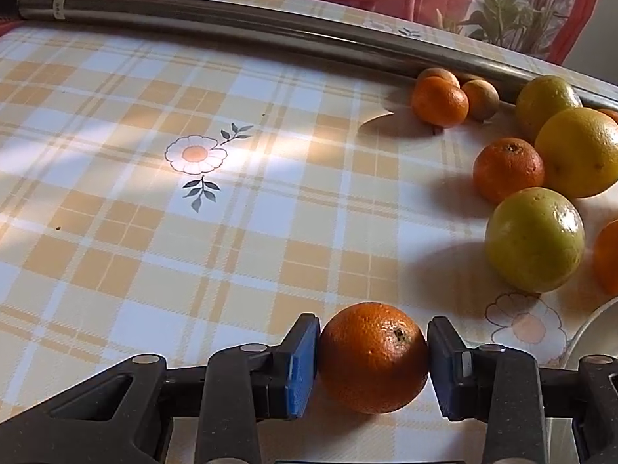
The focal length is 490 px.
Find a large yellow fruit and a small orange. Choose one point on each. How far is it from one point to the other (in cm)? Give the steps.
Large yellow fruit: pixel (582, 146), depth ≈ 25.4 cm
Small orange: pixel (509, 164), depth ≈ 24.6 cm
Difference in the image plane ≈ 4.8 cm
Depth difference = 25.4 - 24.6 = 0.8 cm
Distance = √(difference in the image plane² + depth difference²) = √(4.8² + 0.8²) = 4.9 cm
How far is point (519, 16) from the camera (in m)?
0.876
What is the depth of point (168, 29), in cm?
31.4
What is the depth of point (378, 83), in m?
0.330
